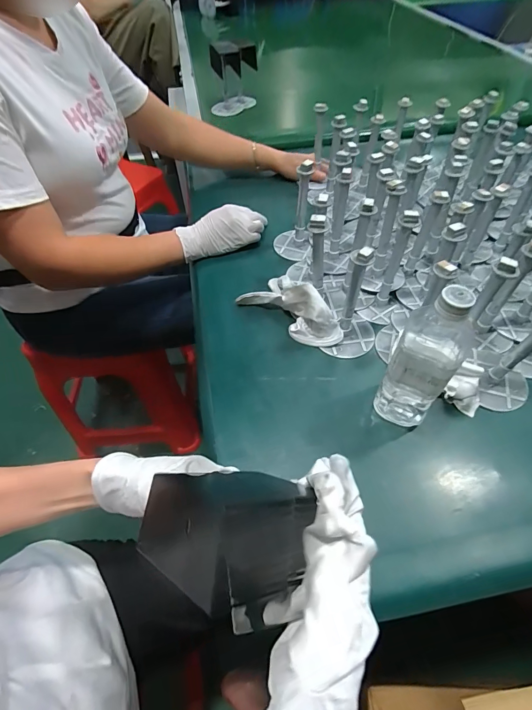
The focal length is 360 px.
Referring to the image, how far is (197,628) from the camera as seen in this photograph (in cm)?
43.6

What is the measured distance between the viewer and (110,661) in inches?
14.16

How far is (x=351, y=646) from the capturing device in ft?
0.655

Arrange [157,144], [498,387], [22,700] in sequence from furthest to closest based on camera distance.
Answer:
[157,144] → [498,387] → [22,700]

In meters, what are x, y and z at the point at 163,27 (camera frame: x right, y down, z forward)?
(-0.402, -1.285, 1.425)

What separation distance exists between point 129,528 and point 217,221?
1.750 ft

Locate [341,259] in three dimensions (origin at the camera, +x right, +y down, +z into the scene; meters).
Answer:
(0.139, -0.174, 0.664)

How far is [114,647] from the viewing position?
378 millimetres

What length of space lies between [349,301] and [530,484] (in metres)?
0.305

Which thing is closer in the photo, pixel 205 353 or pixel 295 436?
pixel 295 436

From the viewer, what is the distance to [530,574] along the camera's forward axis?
1.226ft

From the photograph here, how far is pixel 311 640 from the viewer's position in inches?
7.96

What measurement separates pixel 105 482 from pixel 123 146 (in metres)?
0.606

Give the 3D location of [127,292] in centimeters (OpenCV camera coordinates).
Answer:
(-27.2, -12.2, 71.4)

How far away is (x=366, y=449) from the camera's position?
444mm

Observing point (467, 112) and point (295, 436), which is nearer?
point (295, 436)

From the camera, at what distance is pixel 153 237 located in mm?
633

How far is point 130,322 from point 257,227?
319 millimetres

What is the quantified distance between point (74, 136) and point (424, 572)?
731 mm

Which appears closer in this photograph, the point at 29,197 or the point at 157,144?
the point at 29,197

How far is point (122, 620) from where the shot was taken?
1.441 feet

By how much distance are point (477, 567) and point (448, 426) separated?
0.516 feet

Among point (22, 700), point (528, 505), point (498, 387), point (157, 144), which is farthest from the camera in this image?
point (157, 144)
